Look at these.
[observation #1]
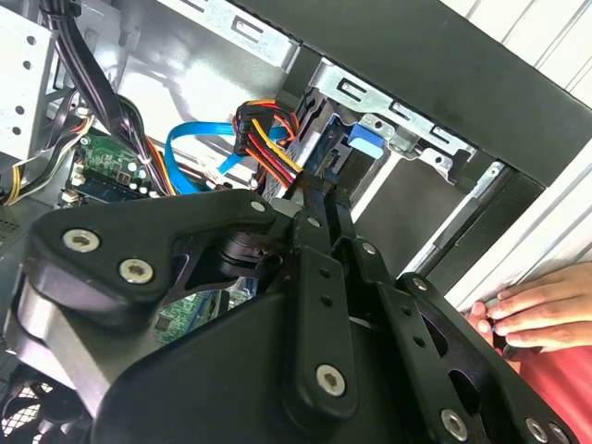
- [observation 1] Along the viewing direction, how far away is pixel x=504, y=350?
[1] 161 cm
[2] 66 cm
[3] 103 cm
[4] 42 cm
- [4] 42 cm
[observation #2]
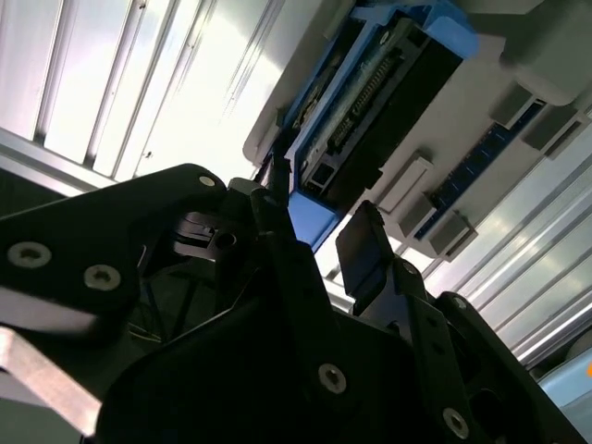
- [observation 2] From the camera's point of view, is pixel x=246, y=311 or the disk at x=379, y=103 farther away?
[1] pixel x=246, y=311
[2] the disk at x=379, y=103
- [2] the disk at x=379, y=103
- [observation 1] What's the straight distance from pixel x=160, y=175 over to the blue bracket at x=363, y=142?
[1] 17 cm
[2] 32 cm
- [1] 17 cm
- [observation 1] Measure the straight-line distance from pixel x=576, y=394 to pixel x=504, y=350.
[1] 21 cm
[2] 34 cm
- [1] 21 cm
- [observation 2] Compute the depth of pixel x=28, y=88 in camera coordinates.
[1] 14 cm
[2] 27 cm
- [2] 27 cm
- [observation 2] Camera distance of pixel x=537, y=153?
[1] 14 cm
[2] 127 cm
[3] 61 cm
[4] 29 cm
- [4] 29 cm
